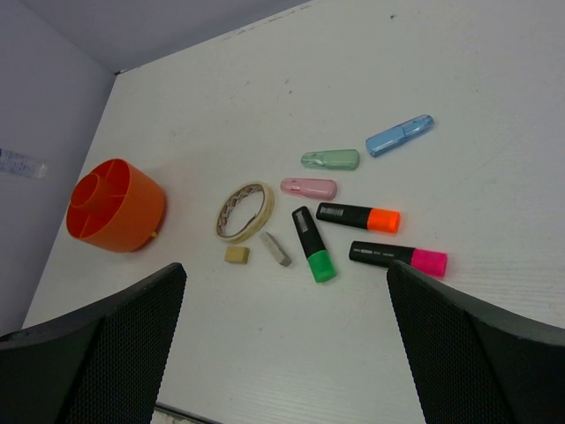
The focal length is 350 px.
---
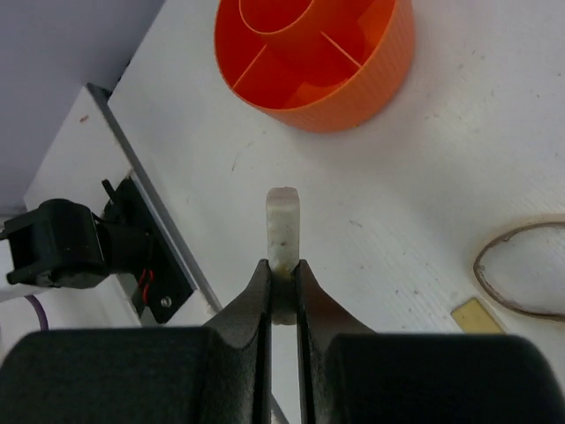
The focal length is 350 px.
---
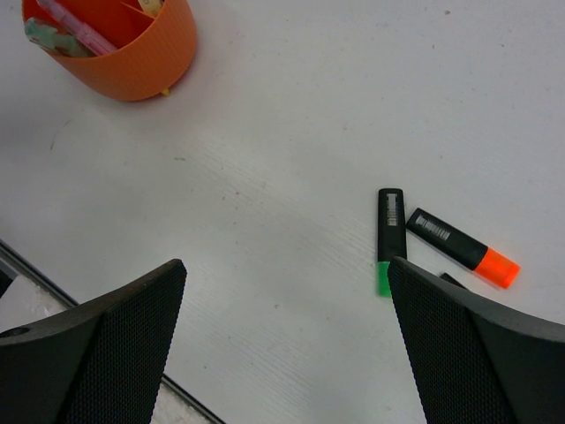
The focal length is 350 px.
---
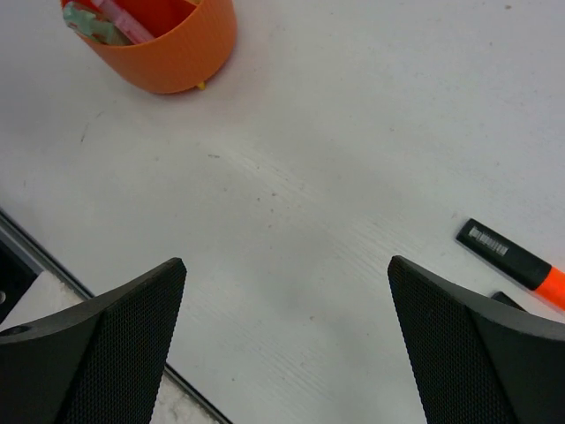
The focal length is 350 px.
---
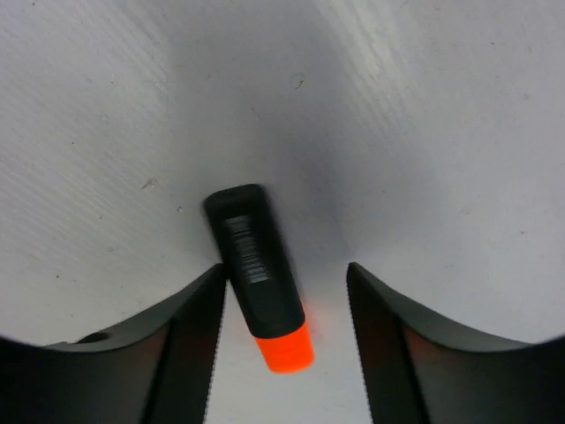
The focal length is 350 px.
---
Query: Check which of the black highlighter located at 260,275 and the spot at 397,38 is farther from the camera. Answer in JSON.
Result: {"estimate": "black highlighter located at 260,275"}
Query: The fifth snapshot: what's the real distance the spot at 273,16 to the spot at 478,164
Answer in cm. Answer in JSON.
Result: {"estimate_cm": 9.2}
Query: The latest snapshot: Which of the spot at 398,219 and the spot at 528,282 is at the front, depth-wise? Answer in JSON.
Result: {"estimate": "spot at 398,219"}
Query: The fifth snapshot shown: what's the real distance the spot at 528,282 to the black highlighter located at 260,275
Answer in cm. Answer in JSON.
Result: {"estimate_cm": 13.9}
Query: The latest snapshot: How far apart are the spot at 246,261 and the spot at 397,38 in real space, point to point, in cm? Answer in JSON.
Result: {"estimate_cm": 9.4}
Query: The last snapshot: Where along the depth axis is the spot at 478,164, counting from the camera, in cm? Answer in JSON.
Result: {"estimate_cm": 13.2}
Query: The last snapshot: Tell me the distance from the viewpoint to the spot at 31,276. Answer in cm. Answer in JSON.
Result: {"estimate_cm": 15.0}
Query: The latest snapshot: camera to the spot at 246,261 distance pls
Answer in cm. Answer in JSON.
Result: {"estimate_cm": 13.8}
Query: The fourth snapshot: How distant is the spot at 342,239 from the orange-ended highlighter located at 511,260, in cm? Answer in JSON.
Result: {"estimate_cm": 14.4}
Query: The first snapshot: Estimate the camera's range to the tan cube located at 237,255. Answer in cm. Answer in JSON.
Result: {"estimate_cm": 48.8}
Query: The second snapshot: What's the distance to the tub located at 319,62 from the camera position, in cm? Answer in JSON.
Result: {"estimate_cm": 26.0}
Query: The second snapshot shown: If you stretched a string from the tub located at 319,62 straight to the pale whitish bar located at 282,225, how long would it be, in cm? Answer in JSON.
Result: {"estimate_cm": 18.7}
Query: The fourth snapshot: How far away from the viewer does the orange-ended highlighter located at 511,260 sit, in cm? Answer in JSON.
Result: {"estimate_cm": 29.0}
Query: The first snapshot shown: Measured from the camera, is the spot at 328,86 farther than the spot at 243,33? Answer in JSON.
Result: {"estimate": false}
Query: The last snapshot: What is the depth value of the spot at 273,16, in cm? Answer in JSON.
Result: {"estimate_cm": 9.8}
